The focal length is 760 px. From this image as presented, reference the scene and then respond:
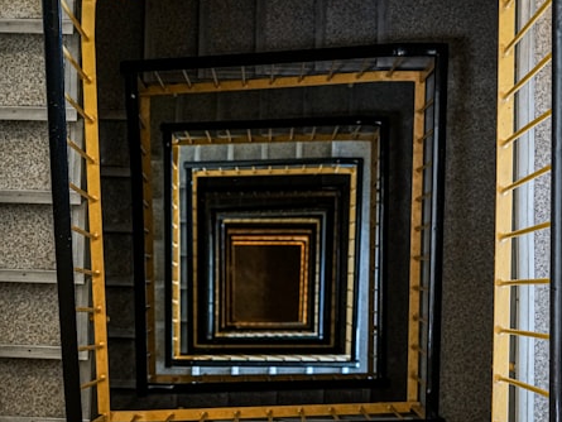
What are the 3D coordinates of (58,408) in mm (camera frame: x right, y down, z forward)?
(-891, 791, 3024)

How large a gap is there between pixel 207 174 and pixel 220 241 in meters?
0.62

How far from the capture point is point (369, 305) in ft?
13.3

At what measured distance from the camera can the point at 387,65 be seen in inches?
133

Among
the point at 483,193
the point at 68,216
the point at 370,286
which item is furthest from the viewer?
the point at 370,286

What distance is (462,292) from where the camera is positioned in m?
3.34

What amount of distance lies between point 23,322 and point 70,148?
0.72m

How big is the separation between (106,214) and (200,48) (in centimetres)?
93

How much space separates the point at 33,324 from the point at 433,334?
61.6 inches

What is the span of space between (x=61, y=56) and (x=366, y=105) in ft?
6.51

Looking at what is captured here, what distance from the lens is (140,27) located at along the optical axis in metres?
3.42

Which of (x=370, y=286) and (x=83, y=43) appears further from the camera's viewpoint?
(x=370, y=286)

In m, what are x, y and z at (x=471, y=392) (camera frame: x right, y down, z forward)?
(0.83, 0.79, 3.34)

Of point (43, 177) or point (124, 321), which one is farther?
point (124, 321)

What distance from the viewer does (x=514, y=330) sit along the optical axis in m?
2.23

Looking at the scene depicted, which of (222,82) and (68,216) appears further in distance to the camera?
(222,82)

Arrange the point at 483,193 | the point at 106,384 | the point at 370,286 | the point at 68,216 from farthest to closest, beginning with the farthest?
1. the point at 370,286
2. the point at 483,193
3. the point at 106,384
4. the point at 68,216

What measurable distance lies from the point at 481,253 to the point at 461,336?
1.23 feet

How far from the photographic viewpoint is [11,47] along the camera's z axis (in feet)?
9.20

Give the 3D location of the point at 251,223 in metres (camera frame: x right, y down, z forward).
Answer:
(-0.19, 0.08, 4.84)

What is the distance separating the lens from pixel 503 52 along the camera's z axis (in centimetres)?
234

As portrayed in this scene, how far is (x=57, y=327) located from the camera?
2950mm

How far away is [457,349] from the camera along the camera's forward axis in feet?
11.0
